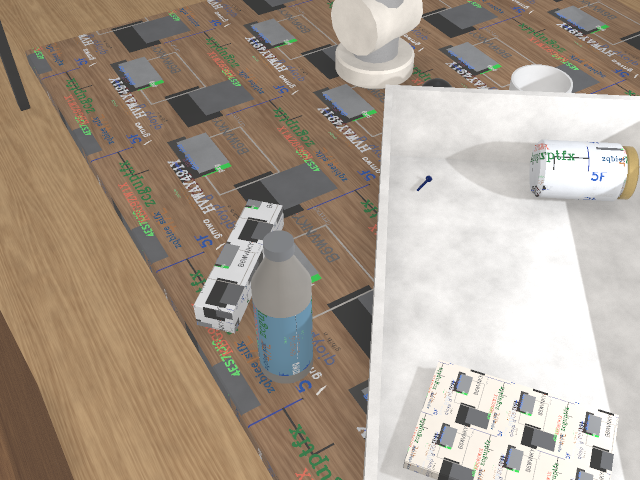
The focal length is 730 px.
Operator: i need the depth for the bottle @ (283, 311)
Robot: Looking through the camera, the bottle @ (283, 311) is about 727mm away.
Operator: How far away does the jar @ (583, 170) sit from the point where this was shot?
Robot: The jar @ (583, 170) has a depth from the camera of 968mm.
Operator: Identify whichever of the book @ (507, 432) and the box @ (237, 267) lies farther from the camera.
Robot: Of the book @ (507, 432) and the box @ (237, 267), the one farther from the camera is the box.
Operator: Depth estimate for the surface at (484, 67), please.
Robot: The distance from the camera to the surface at (484, 67) is 1269mm.
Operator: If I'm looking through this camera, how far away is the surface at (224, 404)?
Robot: The z-distance from the camera to the surface at (224, 404) is 1841mm.
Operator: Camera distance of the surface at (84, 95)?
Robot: Measured from the camera, the surface at (84, 95) is 1218mm away.
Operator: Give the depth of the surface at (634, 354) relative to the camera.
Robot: The surface at (634, 354) is at a depth of 838mm.
